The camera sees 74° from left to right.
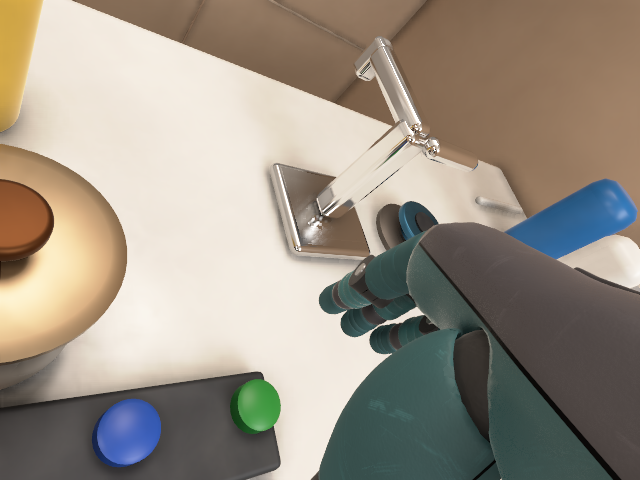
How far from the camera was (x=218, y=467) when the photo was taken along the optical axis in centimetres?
31.3

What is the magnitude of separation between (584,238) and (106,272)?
80.5 centimetres

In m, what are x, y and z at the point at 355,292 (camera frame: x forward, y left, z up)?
(0.172, -0.014, -0.021)

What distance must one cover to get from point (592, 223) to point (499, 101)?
0.52 meters

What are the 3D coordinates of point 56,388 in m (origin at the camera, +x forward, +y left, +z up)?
(0.293, 0.182, -0.102)

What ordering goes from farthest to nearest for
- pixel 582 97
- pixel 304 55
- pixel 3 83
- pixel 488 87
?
pixel 304 55 > pixel 488 87 > pixel 582 97 > pixel 3 83

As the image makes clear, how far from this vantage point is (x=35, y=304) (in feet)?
0.72

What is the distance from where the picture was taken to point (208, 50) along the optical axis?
51.57 inches

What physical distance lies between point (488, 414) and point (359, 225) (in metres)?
0.50

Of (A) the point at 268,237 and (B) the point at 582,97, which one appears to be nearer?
(A) the point at 268,237

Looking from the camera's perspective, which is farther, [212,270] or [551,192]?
[551,192]

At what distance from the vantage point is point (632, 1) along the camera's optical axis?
92.6cm

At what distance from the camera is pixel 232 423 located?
33.5 cm

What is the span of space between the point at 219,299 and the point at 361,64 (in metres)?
0.31

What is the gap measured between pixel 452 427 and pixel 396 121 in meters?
0.41

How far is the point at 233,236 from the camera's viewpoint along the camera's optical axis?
45.4 centimetres

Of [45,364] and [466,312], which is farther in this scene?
[45,364]

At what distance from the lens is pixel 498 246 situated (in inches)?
3.92

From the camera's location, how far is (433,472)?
0.246 feet

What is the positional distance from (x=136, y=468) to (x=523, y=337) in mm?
296

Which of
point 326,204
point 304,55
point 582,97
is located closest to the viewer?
point 326,204

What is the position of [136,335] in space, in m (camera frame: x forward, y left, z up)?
(0.343, 0.148, -0.077)

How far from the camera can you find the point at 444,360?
7.9cm
